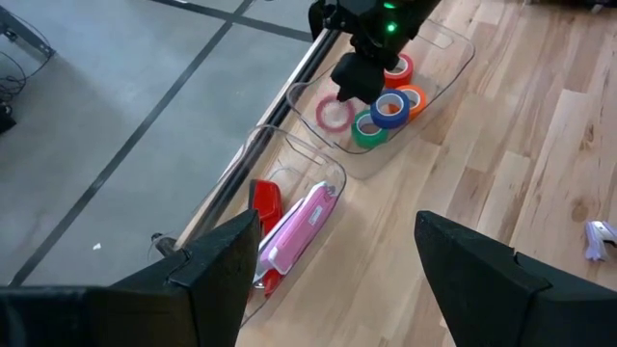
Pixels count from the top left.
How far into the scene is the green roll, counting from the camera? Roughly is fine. It's roughly 51 cm from the lens.
